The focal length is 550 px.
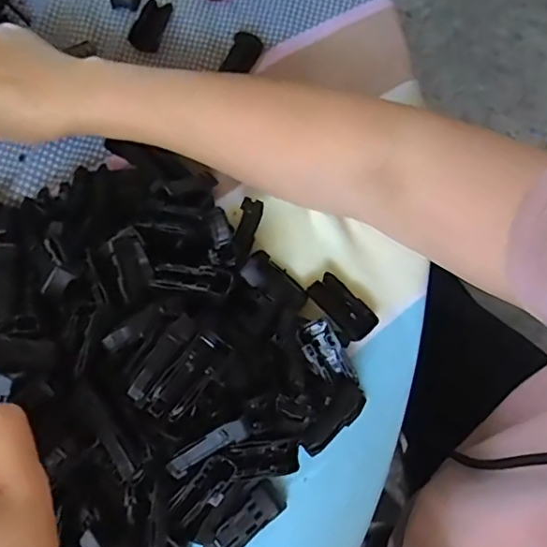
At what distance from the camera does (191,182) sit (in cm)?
36.1

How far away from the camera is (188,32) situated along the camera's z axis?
44.5 centimetres

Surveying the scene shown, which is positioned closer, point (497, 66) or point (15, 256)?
point (15, 256)

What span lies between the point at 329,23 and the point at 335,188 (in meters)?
0.179

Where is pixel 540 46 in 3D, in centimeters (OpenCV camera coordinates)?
(71.5, -60.7, 143.5)

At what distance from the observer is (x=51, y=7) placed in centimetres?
46.2

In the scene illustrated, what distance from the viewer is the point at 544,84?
53.94 inches

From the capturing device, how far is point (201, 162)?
0.367m

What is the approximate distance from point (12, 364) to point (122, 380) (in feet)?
0.170

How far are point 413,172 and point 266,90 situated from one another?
103mm

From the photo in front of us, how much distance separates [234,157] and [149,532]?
21.9cm

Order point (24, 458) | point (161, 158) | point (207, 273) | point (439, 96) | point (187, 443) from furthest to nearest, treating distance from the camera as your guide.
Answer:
point (439, 96)
point (161, 158)
point (207, 273)
point (187, 443)
point (24, 458)

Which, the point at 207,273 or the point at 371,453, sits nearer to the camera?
the point at 207,273

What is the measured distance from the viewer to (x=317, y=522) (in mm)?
321

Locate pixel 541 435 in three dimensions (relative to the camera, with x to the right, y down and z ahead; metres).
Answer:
(0.134, 0.081, 0.273)

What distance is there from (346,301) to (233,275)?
79 mm

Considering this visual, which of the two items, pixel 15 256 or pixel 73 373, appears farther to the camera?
pixel 15 256

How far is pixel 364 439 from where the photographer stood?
1.113 ft

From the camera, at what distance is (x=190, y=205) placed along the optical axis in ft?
1.103

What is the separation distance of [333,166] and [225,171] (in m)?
0.076

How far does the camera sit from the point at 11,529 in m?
0.190

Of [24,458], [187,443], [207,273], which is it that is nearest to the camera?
[24,458]

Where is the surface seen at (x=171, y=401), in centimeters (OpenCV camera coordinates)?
(-4.9, 6.2, 27.0)
